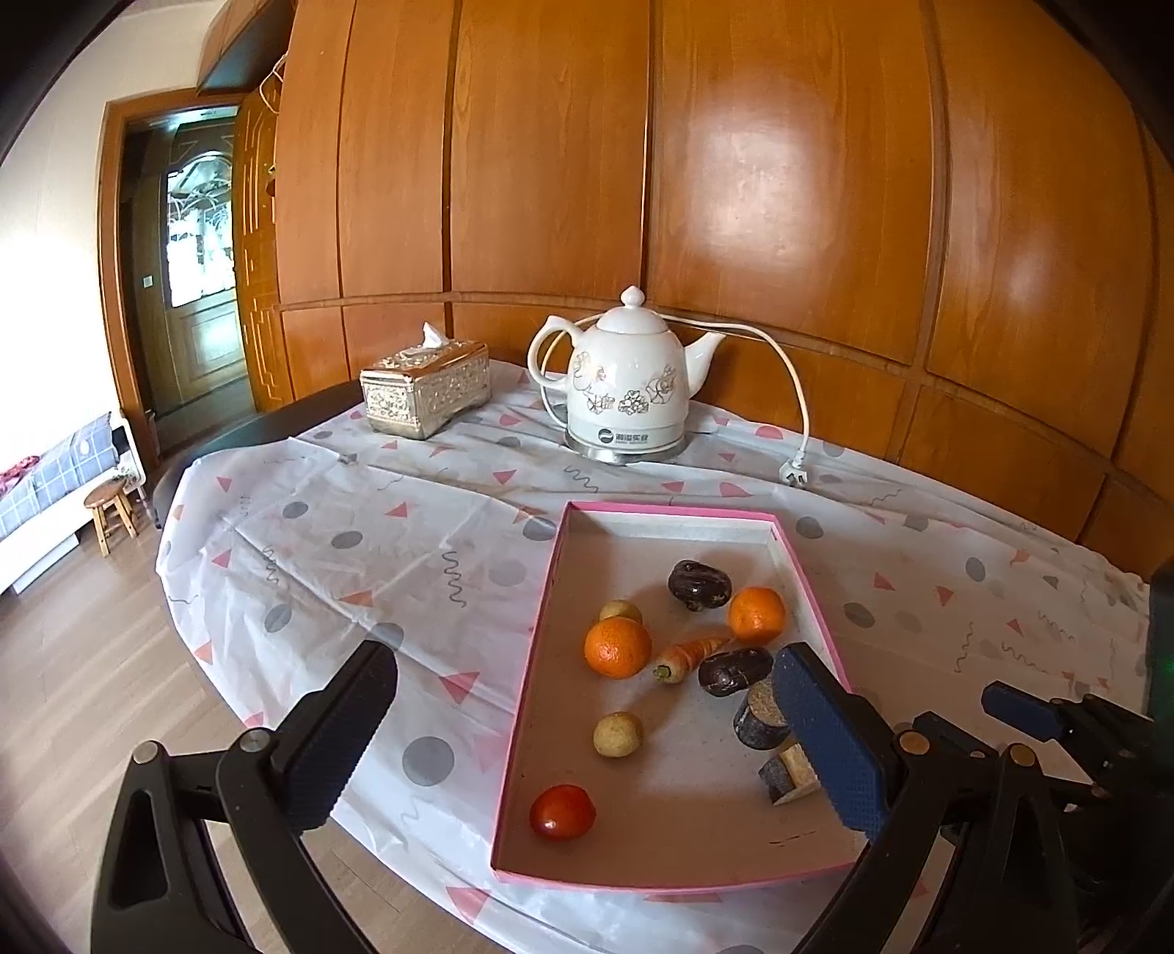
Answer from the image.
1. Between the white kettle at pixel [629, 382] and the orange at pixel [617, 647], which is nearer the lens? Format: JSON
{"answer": "orange"}
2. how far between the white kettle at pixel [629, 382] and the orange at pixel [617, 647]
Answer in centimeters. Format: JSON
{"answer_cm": 31.1}
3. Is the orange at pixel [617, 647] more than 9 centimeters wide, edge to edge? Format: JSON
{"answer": false}
